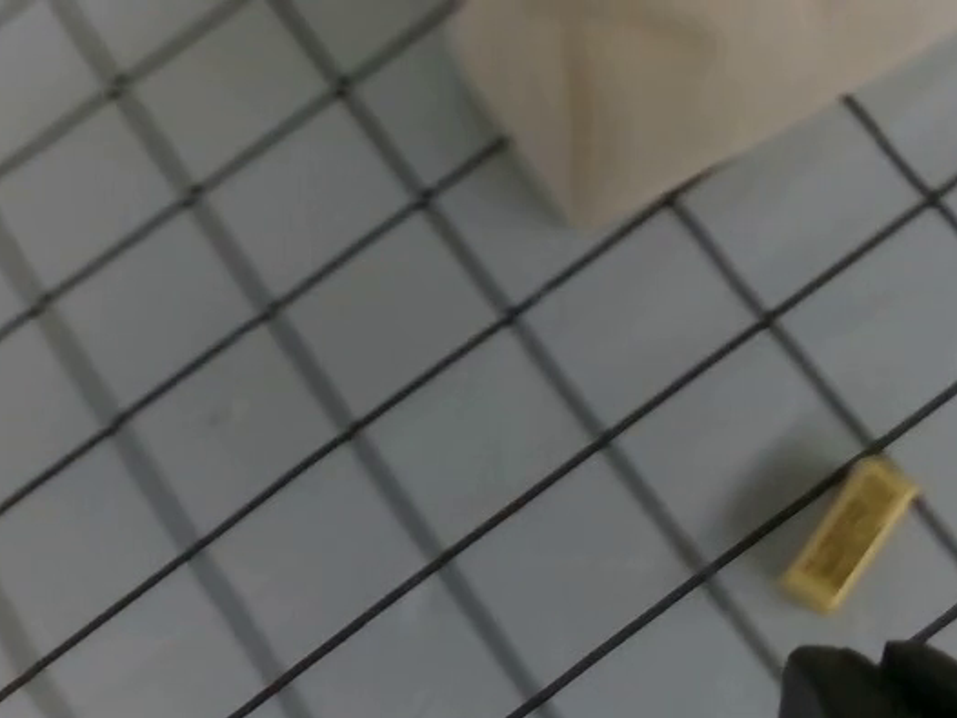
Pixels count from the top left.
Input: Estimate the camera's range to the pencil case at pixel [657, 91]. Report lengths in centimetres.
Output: 25.3cm
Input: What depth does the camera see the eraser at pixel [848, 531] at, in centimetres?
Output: 25.8cm
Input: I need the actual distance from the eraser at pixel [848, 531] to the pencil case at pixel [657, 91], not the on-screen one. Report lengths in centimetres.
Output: 11.1cm
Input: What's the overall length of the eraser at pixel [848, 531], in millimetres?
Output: 39mm
